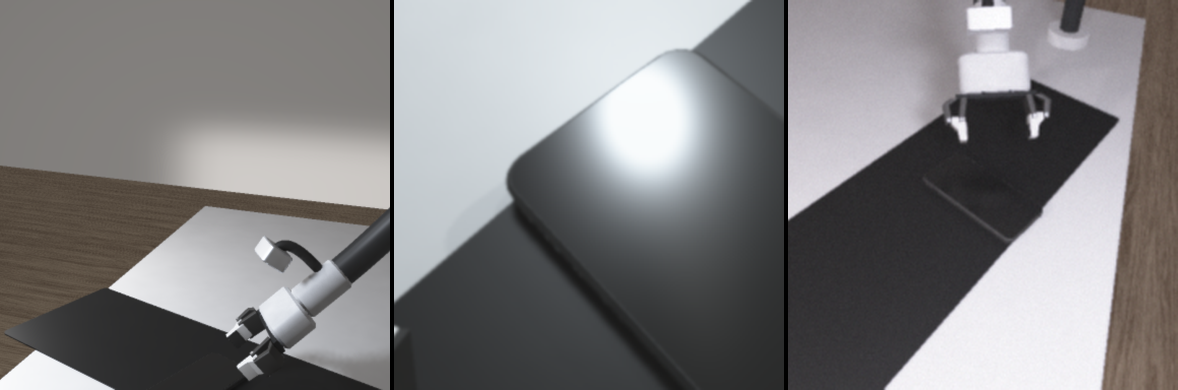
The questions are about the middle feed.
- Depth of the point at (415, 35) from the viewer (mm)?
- 266 mm
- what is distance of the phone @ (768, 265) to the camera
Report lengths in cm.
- 18.1 cm
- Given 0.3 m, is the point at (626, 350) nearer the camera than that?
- yes
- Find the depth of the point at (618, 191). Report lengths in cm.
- 20.2 cm
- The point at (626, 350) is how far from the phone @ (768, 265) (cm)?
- 4.2 cm
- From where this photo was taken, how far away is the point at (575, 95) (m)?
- 0.237 m
